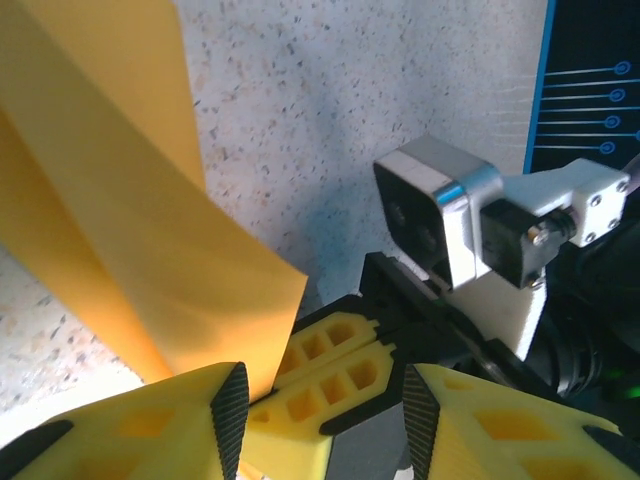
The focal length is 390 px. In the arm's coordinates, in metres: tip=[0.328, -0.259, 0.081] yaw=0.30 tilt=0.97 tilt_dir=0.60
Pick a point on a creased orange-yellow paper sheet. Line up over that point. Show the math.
Creased orange-yellow paper sheet: pixel (105, 127)
Where the gripper would land: (210, 333)
Error right in the picture: about -0.015 m
Error up in the picture: about 0.060 m
Picture right, in the arm's axes = (cos(yaw), sin(yaw)) = (cos(0.30), sin(0.30)) = (0.955, 0.296)
Picture up, in the arm's axes = (-sin(yaw), cos(yaw)) = (-0.296, 0.955)
Move = error right * picture right + error up * picture up = -0.015 * (0.955, 0.296) + 0.060 * (-0.296, 0.955) = (-0.032, 0.053) m
Goal = tip + move = (0.328, -0.259) + (-0.032, 0.053) = (0.296, -0.206) m
Length of the move = sqrt((-0.032)^2 + 0.053^2) = 0.062 m
Lined up already (within 0.02 m)? 0.062 >= 0.02, so no
